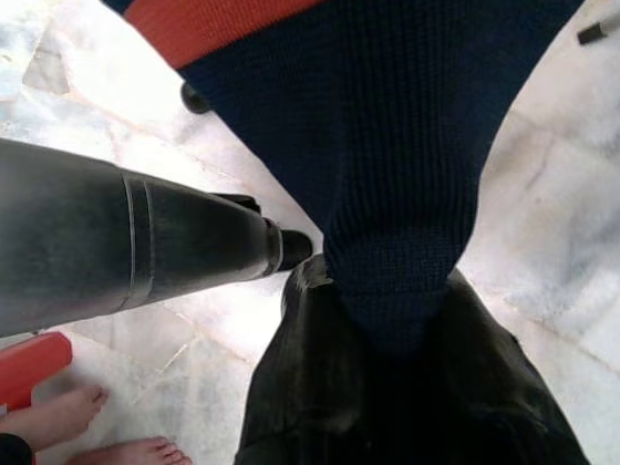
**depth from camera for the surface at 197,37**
6.8 cm

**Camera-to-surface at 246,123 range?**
7.2 cm

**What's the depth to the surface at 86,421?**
73.4 cm

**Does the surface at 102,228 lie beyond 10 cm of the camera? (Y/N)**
Y

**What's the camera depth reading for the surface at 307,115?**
6.5 cm

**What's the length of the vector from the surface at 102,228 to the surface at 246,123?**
15.2 cm

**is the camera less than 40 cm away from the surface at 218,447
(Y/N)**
N

